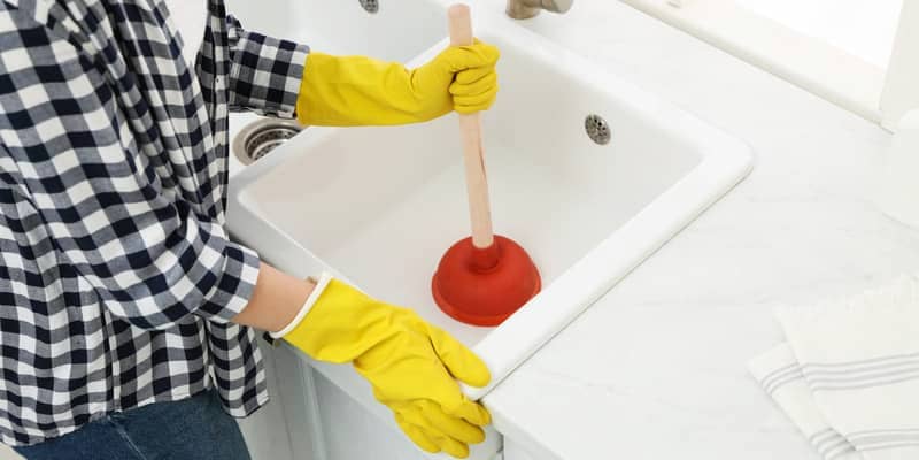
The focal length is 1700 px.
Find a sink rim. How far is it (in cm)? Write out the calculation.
Position in the image: (595, 262)
Edges: (241, 239), (751, 166)
Size in the image = sqrt((751 - 241)^2 + (239 - 166)^2) = 515 px
Actual size ≈ 55.2 cm
Depth = focal length * actual size / size in the image = 1700 * 55.2 / 515 = 182.2 cm
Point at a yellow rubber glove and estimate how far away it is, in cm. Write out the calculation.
Position in the image: (395, 89)
Edges: (296, 100), (496, 77)
Size in the image = sqrt((496 - 296)^2 + (100 - 77)^2) = 201 px
Actual size ≈ 22.4 cm
Depth = focal length * actual size / size in the image = 1700 * 22.4 / 201 = 189.5 cm
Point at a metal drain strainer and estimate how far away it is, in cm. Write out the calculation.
Position in the image: (262, 138)
Edges: (233, 152), (298, 123)
Size in the image = sqrt((298 - 233)^2 + (152 - 123)^2) = 71 px
Actual size ≈ 9.5 cm
Depth = focal length * actual size / size in the image = 1700 * 9.5 / 71 = 227.5 cm
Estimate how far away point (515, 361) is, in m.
1.702
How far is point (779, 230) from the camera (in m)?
1.823
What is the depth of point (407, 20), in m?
2.200
